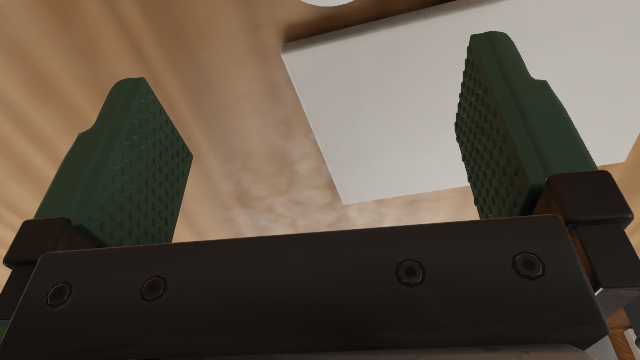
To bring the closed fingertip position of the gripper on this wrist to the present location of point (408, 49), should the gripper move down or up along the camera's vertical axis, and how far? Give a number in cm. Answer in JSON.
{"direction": "up", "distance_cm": 7.5}

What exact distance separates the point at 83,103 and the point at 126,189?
31.6 cm

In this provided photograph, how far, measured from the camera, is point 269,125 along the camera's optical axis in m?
0.39

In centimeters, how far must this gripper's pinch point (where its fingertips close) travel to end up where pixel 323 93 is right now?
21.3

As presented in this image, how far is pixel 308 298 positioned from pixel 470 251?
0.088ft

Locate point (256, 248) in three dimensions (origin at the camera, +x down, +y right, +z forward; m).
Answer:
(0.012, -0.011, 0.069)

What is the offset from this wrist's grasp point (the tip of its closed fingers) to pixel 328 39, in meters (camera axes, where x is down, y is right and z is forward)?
(-0.081, 0.010, 0.169)

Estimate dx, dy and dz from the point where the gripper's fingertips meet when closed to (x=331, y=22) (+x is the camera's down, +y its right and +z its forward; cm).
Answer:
(-9.4, 1.2, 17.0)

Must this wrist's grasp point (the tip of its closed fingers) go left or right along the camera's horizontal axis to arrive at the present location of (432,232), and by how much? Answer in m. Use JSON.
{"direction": "right", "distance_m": 0.022}

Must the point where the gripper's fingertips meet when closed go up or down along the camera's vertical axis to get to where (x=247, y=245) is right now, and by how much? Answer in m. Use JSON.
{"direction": "down", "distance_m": 0.036}

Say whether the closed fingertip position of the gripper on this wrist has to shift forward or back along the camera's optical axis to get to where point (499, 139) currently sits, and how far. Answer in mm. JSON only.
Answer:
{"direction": "back", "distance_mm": 36}

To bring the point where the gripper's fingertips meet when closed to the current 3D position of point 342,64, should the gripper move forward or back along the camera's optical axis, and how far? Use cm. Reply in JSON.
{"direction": "forward", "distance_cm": 18.4}

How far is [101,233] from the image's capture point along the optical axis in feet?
0.31

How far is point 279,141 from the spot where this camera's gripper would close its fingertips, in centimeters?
27.8

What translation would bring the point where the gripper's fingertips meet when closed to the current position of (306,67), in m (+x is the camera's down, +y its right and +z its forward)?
(-0.065, -0.008, 0.186)

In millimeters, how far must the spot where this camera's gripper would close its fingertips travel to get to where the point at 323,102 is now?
219

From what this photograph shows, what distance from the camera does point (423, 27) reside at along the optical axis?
0.29 m

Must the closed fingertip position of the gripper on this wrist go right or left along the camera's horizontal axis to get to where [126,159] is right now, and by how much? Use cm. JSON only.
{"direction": "left", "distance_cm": 4.9}

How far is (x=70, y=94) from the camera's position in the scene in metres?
0.35

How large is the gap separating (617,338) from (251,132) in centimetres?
401.9
